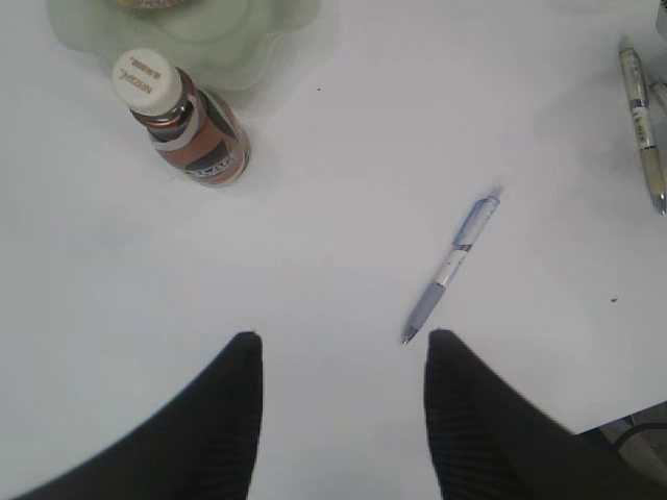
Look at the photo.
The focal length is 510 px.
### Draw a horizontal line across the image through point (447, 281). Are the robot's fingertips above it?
No.

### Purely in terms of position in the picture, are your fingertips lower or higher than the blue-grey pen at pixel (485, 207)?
Lower.

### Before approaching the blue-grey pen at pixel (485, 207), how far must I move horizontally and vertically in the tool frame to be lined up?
4.6 inches right, 2.2 inches down.

